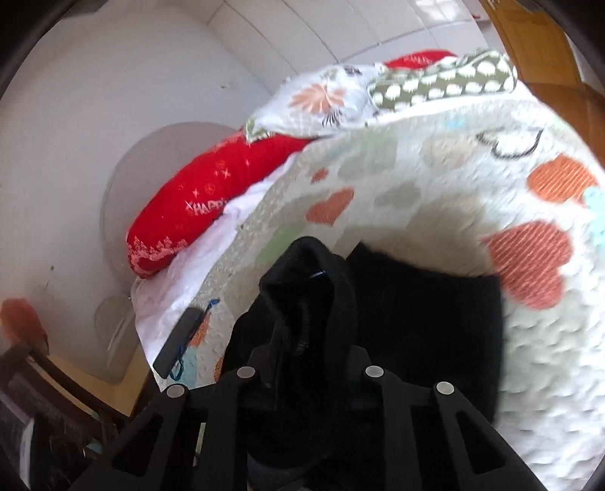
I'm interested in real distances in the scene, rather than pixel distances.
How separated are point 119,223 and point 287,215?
4.453 feet

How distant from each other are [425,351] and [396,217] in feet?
0.568

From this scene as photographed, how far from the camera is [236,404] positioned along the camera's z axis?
2.42 inches

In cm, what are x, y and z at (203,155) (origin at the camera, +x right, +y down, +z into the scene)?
(-38.5, -43.1, 76.2)

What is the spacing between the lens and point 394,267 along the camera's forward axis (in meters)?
0.190

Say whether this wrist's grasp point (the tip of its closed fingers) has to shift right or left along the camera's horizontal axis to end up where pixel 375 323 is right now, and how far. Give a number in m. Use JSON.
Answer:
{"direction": "right", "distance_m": 0.055}

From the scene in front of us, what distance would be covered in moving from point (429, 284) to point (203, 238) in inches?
31.05

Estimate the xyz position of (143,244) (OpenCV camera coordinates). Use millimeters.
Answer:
(-651, -98, 782)

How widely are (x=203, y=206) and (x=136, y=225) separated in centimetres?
34.1

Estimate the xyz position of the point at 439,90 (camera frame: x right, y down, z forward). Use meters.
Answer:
(0.312, -0.412, 0.352)

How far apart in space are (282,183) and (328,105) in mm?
285

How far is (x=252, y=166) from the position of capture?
0.716 meters

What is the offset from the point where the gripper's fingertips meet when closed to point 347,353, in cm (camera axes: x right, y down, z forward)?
(1.6, -0.2, -4.0)

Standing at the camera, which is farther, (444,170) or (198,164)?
(198,164)

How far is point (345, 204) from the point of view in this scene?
347 millimetres

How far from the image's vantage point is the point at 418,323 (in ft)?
0.501

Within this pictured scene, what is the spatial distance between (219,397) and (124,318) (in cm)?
144.6

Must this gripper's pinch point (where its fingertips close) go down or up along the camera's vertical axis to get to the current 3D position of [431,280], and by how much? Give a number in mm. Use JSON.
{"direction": "up", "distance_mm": 27}

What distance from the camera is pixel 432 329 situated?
0.143 meters

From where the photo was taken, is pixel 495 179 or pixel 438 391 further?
pixel 495 179

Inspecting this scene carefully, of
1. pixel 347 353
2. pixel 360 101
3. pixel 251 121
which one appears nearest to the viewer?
pixel 347 353

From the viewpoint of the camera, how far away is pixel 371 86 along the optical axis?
44.6cm

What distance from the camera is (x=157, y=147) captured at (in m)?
1.260

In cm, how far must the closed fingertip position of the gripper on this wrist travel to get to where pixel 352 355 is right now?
4.4

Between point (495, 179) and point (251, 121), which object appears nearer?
point (495, 179)

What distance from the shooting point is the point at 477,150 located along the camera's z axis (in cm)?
22.6

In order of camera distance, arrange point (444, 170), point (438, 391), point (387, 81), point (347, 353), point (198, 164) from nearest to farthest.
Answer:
point (438, 391)
point (347, 353)
point (444, 170)
point (387, 81)
point (198, 164)
